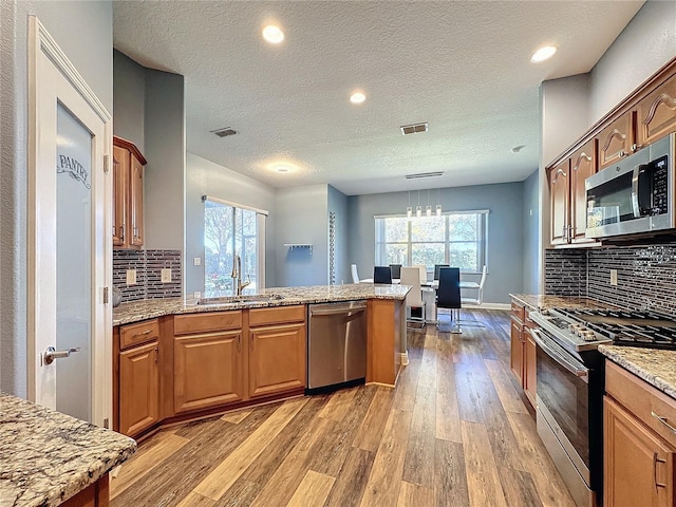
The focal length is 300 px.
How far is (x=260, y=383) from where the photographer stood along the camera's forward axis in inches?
96.0

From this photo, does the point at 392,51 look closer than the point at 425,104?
Yes

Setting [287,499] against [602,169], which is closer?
[287,499]

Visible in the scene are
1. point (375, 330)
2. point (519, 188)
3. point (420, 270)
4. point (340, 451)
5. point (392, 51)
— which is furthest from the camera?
point (519, 188)

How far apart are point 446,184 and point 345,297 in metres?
4.97

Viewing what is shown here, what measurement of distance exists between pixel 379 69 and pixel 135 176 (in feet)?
7.19

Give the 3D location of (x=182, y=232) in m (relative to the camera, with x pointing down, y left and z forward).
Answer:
(-0.18, 1.39, 2.64)

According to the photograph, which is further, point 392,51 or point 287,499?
point 392,51

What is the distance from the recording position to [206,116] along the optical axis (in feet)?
11.1

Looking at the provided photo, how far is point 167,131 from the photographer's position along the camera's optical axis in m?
2.61

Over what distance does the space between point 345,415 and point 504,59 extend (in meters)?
3.11

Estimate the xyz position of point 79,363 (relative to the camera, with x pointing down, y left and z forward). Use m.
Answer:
(0.53, 1.24, 1.42)

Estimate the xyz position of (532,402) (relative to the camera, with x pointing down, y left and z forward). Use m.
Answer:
(1.13, -1.47, 2.22)

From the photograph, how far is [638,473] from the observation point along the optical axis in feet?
3.44

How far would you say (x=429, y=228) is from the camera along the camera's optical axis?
736 centimetres

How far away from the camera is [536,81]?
270 cm

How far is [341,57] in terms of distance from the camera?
2.37 metres

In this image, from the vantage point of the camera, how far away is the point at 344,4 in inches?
74.1

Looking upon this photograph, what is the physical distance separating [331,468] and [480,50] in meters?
3.08

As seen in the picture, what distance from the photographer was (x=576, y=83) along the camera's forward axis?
265 cm

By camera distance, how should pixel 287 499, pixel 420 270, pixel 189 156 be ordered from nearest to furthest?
1. pixel 287 499
2. pixel 189 156
3. pixel 420 270

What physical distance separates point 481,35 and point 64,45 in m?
2.45

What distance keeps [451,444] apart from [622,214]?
169cm
